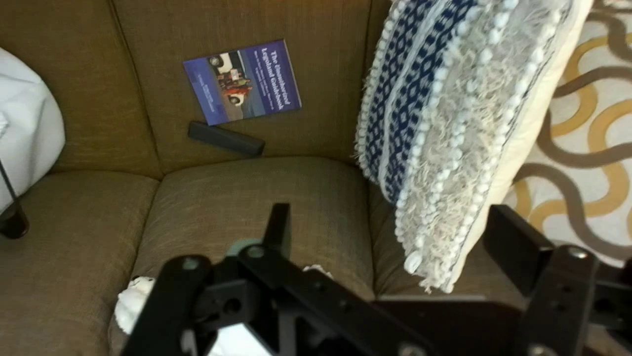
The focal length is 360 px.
Which would the camera see as farther away: the point at <56, 307> or the point at <564, 47>? point at <56, 307>
If I'm looking through this camera, how far away is the point at <363, 75>? (Unit: centimeters) Number only. 81.6
Please verify whether the lens is less than 53 centimetres from the point at <105, 177>. No
